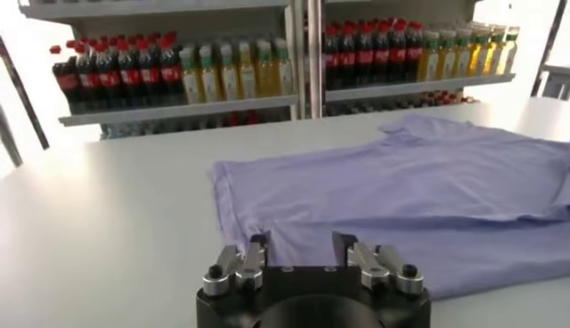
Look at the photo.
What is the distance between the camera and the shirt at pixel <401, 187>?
Depth: 39.9cm.
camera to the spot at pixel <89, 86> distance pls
Estimated at 104.8cm.
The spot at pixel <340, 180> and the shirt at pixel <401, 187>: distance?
8.3cm or so.
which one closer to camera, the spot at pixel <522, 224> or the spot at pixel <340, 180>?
That's the spot at pixel <522, 224>.
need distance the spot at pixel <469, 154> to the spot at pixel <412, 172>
Straight line: 12.2cm.
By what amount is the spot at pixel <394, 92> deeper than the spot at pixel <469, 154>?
The spot at pixel <394, 92> is 76.0cm farther back.
